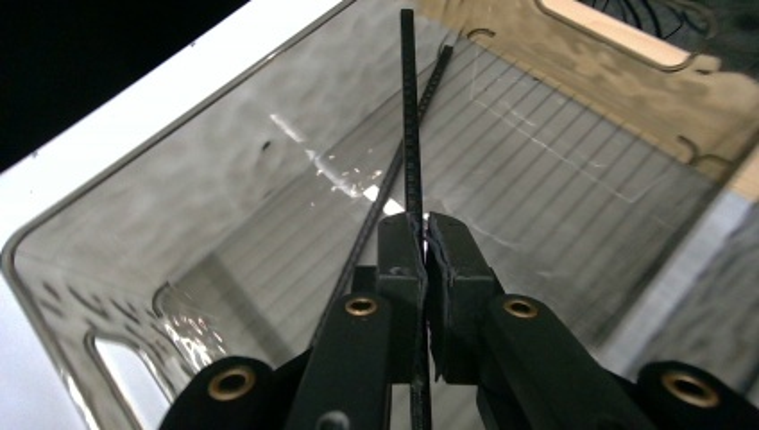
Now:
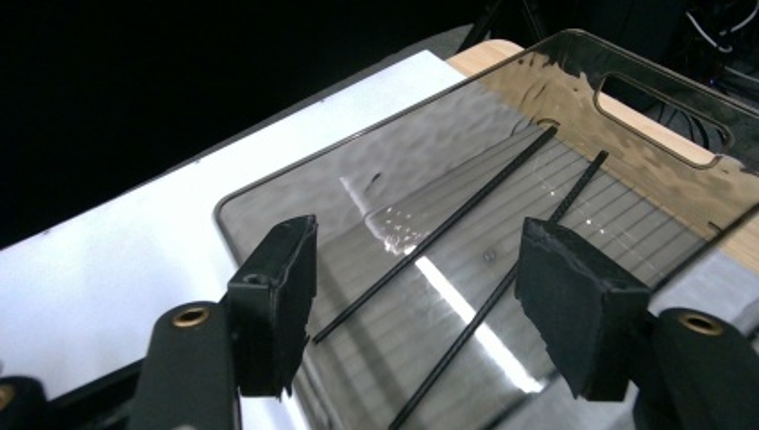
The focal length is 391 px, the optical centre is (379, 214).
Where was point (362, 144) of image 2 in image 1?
[229, 106]
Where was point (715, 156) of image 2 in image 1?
[688, 55]
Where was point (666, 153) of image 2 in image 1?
[628, 55]
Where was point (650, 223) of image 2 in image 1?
[615, 145]
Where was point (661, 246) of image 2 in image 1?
[629, 175]
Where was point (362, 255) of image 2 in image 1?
[271, 249]
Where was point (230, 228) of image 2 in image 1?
[44, 273]
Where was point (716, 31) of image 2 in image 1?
out of view
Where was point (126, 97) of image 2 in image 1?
out of view
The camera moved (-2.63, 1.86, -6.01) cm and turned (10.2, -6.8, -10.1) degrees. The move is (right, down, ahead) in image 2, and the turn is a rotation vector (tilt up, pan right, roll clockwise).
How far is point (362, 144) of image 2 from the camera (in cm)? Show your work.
Match in image 1: (229, 106)
Lens distortion: small
Corrected for the turn = (229, 106) rotated by (-10.2, 6.8, 10.1) degrees = (298, 161)
Shift in x = 298 - 362 = -64 px
Pixels from centre = 298 - 379 = -81 px
Depth = (focal length · move right - pixels from centre · move ahead) / shift = (391 · (-2.63) - (-81) · (-6.01)) / (-64) = (-1028.33 - 486.81) / (-64) = -1515.14 / (-64) = 23.7 cm
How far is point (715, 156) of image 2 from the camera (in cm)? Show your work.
Match in image 1: (688, 55)
Lens distortion: small
Corrected for the turn = (688, 55) rotated by (-10.2, 6.8, 10.1) degrees = (774, 181)
Shift in x = 774 - 715 = 59 px
Pixels from centre = 774 - 379 = 395 px
Depth = (focal length · move right - pixels from centre · move ahead) / shift = (391 · (-2.63) - 395 · (-6.01)) / 59 = (-1028.33 - (-2373.95)) / 59 = 1345.62 / 59 = 22.8 cm
